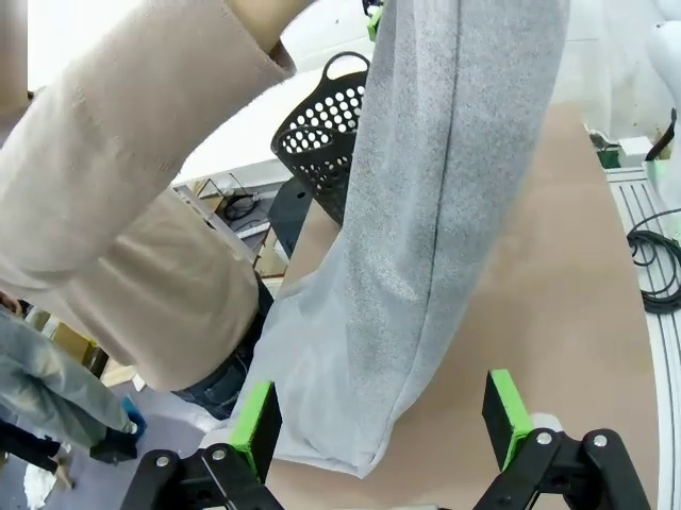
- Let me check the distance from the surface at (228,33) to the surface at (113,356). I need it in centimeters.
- 55.9cm.
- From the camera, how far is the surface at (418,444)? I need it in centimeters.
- 42.5cm.
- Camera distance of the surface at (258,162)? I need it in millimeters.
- 1051mm.
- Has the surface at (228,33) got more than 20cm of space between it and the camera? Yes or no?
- No.
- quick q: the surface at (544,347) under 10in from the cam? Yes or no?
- No.
